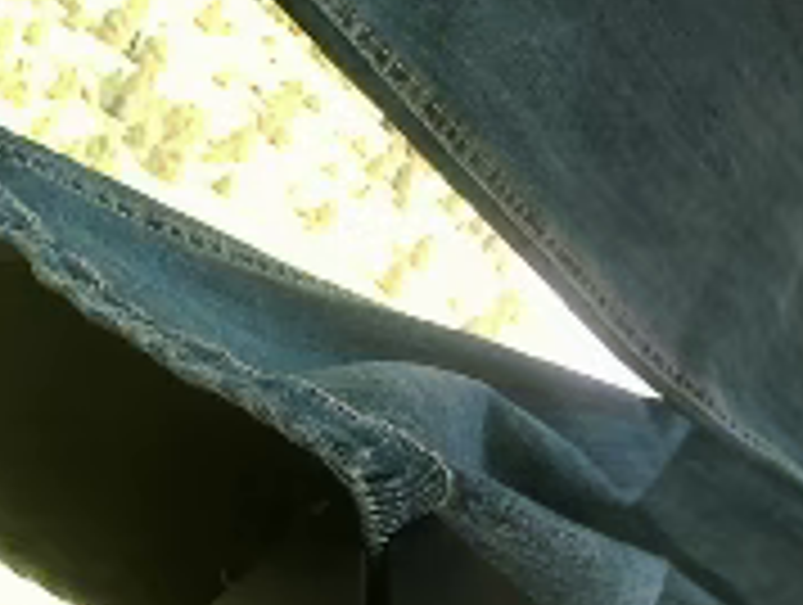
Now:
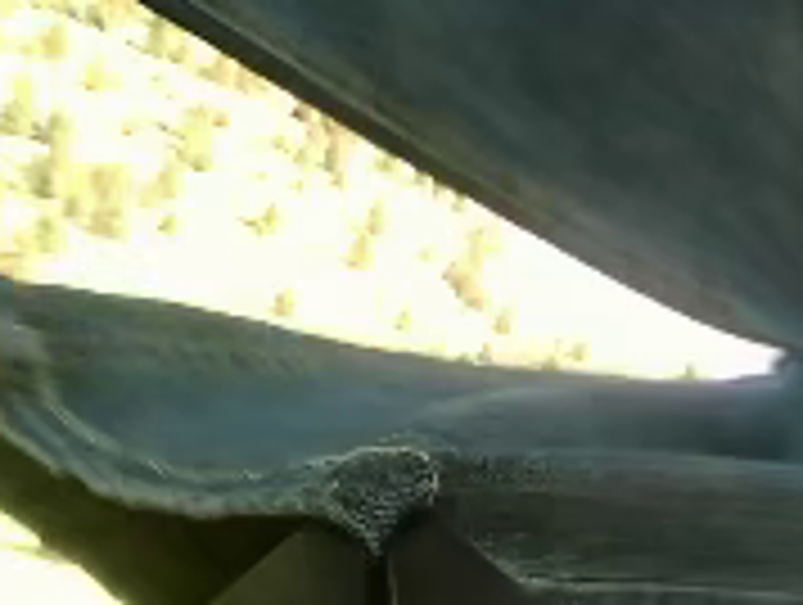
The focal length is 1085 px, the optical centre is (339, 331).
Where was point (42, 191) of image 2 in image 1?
[112, 109]
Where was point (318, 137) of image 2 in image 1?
[396, 154]
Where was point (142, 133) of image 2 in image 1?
[233, 88]
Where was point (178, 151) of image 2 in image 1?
[259, 117]
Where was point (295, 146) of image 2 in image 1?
[371, 153]
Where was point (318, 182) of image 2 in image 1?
[380, 195]
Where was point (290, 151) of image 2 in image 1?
[366, 156]
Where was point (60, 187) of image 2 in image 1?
[131, 111]
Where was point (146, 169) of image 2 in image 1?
[222, 124]
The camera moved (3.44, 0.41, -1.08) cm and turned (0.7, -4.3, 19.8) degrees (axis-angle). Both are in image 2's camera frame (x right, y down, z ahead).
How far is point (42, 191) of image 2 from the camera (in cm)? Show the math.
In image 1: (112, 109)
Lens distortion: small
Without the rotation = (112, 109) rotated by (-0.7, 4.3, -19.8) degrees = (136, 200)
Parallax in x = 136 - 42 = 94 px
Pixels from centre = 136 - 339 = -203 px
Depth = (focal length * move right - pixels from centre * move ahead) / parallax = (1085 * 3.44 - (-203) * (-1.08)) / 94 = (3732.4 - 219.24) / 94 = 3513.16 / 94 = 37.4 cm
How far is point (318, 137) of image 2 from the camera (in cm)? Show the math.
In image 1: (396, 154)
Lens distortion: small
Without the rotation = (396, 154) rotated by (-0.7, 4.3, -19.8) degrees = (415, 144)
Parallax in x = 415 - 318 = 97 px
Pixels from centre = 415 - 339 = 76 px
Depth = (focal length * move right - pixels from centre * move ahead) / parallax = (1085 * 3.44 - 76 * (-1.08)) / 97 = (3732.4 - (-82.08)) / 97 = 3814.48 / 97 = 39.3 cm
